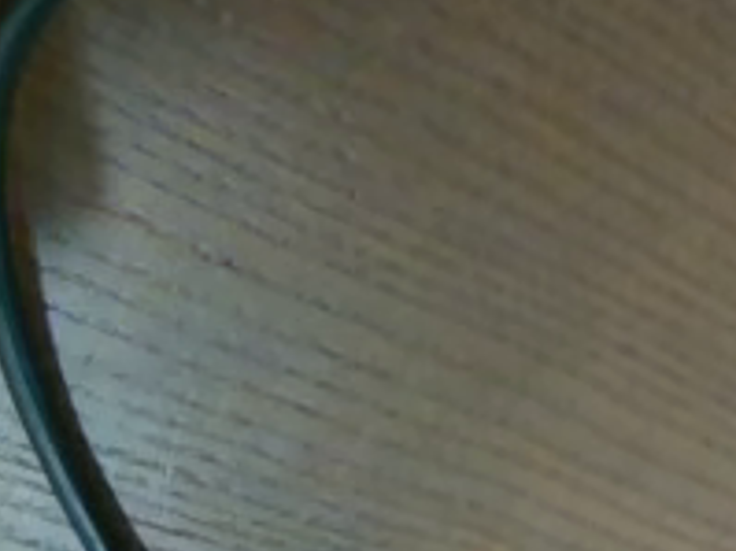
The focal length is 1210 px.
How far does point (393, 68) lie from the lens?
13.8cm

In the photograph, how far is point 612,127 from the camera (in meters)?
0.147

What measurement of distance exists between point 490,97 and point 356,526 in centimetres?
6.4

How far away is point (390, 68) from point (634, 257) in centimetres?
4.3

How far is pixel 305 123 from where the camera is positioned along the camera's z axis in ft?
0.456

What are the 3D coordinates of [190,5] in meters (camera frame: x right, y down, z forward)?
(-0.018, -0.029, 0.130)

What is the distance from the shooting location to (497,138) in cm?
14.5

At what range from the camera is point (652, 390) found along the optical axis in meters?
0.169

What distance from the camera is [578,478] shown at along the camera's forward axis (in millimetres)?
174

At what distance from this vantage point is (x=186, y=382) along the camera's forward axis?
0.152 m

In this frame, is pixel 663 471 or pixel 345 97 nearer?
pixel 345 97

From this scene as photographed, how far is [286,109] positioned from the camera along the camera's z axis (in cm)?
13.8

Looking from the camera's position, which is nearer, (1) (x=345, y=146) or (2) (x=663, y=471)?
(1) (x=345, y=146)

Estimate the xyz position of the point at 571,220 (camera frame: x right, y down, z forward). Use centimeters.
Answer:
(2.6, -0.7, 15.3)

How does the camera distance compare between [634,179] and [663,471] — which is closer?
[634,179]

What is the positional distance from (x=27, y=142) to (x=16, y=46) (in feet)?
0.036

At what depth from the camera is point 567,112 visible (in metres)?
0.145

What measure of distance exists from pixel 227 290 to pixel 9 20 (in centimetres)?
4.0

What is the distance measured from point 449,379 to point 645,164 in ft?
0.126

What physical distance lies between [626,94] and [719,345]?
0.142 ft

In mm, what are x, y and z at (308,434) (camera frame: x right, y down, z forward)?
(-7, 21, 160)
